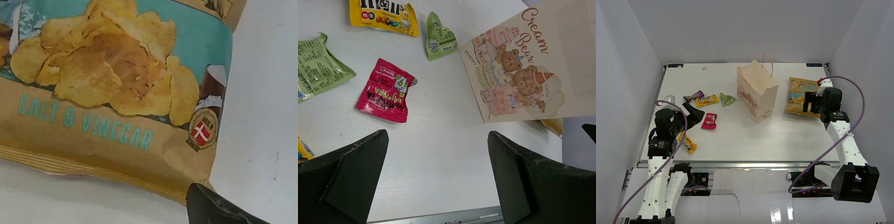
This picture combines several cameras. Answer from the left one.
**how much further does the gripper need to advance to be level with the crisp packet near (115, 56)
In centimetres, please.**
About 11.3 centimetres, forward only.

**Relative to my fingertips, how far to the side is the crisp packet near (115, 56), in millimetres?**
Around 11 millimetres right.

